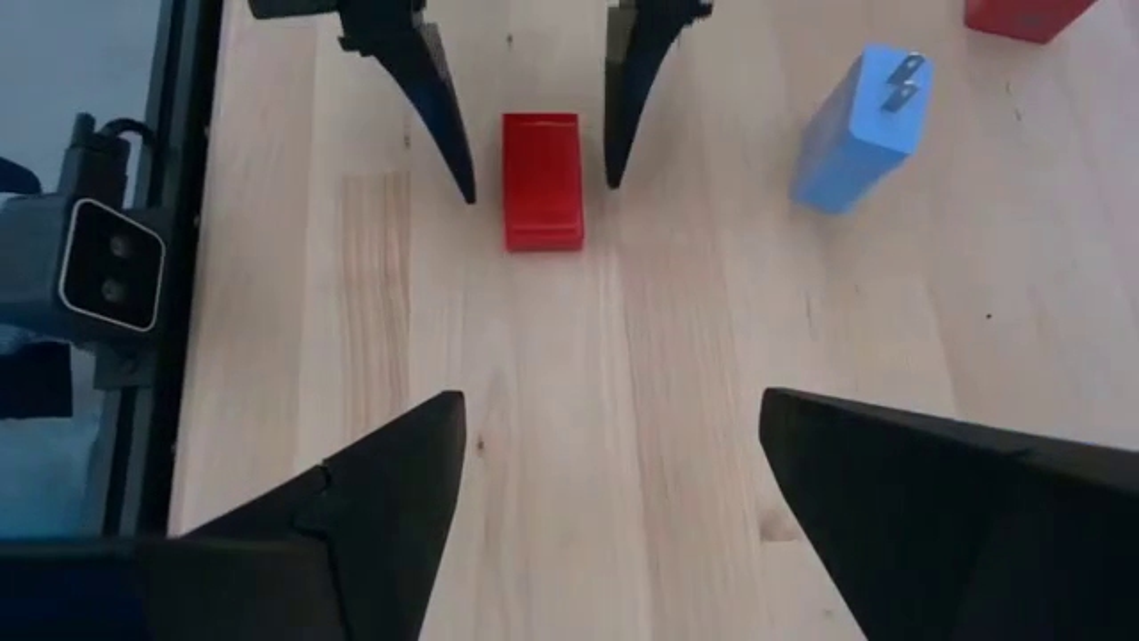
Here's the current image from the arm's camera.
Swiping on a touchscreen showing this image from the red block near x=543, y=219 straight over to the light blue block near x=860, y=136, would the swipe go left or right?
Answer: right
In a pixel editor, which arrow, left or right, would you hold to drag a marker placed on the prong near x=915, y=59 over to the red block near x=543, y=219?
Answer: left
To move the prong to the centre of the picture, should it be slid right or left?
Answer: left
